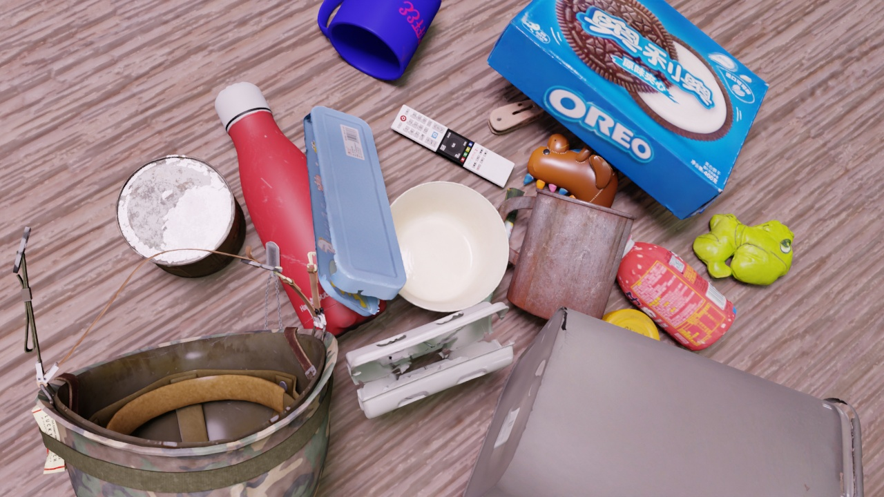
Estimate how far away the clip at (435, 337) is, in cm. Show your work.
Opposite edges: (348, 369), (507, 308)
True size parallel to the image plane ≈ 13.7 cm
Size in the image = √((507 - 348)² + (369 - 308)²) = 170 px
Focal length ≈ 630 px
Distance from the camera = focal length · true size / size in the image = 630 · 13.7 / 170 = 50.8 cm
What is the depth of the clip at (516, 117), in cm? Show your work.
Opposite edges: (490, 129), (541, 108)
True size parallel to the image plane ≈ 5.5 cm
Size in the image = √((541 - 490)² + (129 - 108)²) = 55 px
Distance from the camera = focal length · true size / size in the image = 630 · 5.5 / 55 = 63.0 cm
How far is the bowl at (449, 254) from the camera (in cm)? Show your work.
Opposite edges: (448, 181), (448, 312)
True size parallel to the image plane ≈ 11.8 cm
Size in the image = 312 - 181 = 131 px
Distance from the camera = focal length · true size / size in the image = 630 · 11.8 / 131 = 56.7 cm
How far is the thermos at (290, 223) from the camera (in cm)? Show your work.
Opposite edges: (237, 82), (334, 334)
True size parallel to the image plane ≈ 23.5 cm
Size in the image = √((334 - 237)² + (334 - 82)²) = 270 px
Distance from the camera = focal length · true size / size in the image = 630 · 23.5 / 270 = 54.8 cm
